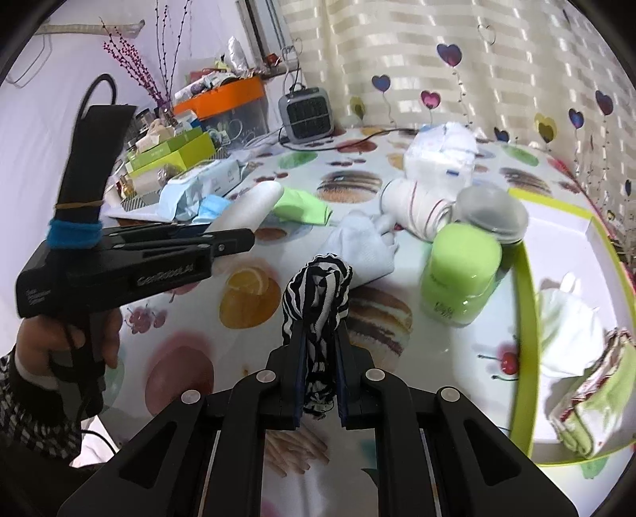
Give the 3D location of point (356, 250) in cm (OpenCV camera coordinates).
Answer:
(3.1, -1.3, 18.6)

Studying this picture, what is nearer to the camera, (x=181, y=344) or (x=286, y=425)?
(x=286, y=425)

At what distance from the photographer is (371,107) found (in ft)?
1.664

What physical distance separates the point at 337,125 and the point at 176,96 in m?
0.519

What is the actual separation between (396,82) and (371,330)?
0.558 meters

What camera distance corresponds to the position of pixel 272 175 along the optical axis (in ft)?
1.369

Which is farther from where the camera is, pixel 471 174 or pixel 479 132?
pixel 479 132

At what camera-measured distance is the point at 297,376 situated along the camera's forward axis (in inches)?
3.09

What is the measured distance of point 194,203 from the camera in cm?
35.4

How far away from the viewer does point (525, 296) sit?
0.137m

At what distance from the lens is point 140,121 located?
2.385ft

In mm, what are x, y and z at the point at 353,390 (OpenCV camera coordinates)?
(12, 40, 72)

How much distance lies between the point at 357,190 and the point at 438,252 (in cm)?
20.6

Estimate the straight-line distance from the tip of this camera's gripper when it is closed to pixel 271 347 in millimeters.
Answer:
69

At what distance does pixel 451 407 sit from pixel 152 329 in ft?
0.905

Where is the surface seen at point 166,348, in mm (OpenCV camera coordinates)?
(-148, 80, 198)

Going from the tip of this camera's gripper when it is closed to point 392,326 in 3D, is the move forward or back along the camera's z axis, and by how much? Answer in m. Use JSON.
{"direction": "forward", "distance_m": 0.044}

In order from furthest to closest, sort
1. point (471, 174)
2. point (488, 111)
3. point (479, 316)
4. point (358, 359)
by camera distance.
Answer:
point (488, 111) → point (471, 174) → point (479, 316) → point (358, 359)

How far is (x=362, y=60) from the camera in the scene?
41.7cm

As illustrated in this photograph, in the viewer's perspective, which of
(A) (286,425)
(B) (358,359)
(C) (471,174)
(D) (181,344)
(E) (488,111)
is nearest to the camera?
(A) (286,425)

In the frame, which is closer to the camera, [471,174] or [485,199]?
[485,199]

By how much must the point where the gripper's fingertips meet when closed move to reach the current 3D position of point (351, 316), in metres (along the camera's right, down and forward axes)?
(0.026, 0.003, 0.059)

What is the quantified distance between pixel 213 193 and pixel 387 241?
0.314 meters

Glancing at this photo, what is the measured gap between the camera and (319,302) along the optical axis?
115mm

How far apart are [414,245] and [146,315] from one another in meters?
0.308

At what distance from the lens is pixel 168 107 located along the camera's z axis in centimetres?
63.2

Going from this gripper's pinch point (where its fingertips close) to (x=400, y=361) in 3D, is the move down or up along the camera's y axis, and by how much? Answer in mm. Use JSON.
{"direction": "down", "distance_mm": 29}
